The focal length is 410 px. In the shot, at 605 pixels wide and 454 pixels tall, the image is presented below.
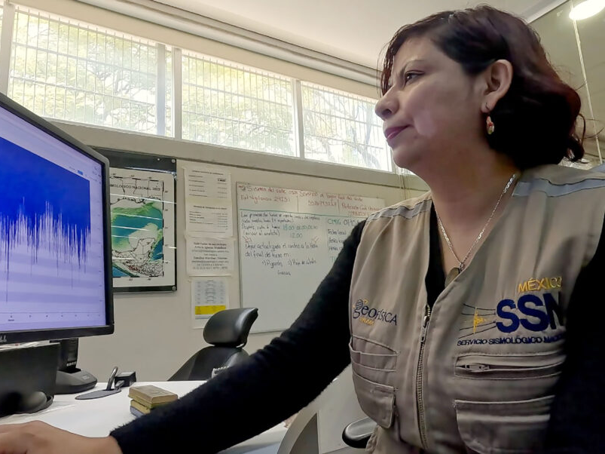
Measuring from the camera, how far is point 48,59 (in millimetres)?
2295

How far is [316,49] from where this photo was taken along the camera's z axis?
3.12m

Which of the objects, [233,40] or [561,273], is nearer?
[561,273]

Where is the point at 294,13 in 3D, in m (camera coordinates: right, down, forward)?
(-0.06, -1.39, 2.70)

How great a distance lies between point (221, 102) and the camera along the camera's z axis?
9.43ft

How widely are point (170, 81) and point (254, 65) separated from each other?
65 cm

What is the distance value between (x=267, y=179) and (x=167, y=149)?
2.31 ft

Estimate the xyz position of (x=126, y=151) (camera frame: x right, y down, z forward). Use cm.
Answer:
(-103, -44, 236)

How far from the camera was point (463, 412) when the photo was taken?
1.69 feet

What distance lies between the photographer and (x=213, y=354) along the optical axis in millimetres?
1557

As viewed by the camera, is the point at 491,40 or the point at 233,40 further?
the point at 233,40

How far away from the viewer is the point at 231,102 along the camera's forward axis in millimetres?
2923

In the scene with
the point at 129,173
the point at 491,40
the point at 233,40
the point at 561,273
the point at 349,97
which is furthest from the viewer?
the point at 349,97

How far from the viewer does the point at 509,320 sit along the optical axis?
0.53m

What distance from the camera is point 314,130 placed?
10.8ft

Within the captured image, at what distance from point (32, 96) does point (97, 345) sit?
1423 millimetres

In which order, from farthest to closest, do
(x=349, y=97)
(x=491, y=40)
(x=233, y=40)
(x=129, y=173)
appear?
(x=349, y=97) > (x=233, y=40) > (x=129, y=173) > (x=491, y=40)

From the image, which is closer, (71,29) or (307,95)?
(71,29)

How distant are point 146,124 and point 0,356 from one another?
2.12 meters

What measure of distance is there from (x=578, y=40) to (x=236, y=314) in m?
2.78

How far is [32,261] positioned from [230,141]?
2.32 meters

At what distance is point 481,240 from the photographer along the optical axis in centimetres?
65

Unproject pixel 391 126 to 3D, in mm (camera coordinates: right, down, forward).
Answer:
(158, -181, 751)
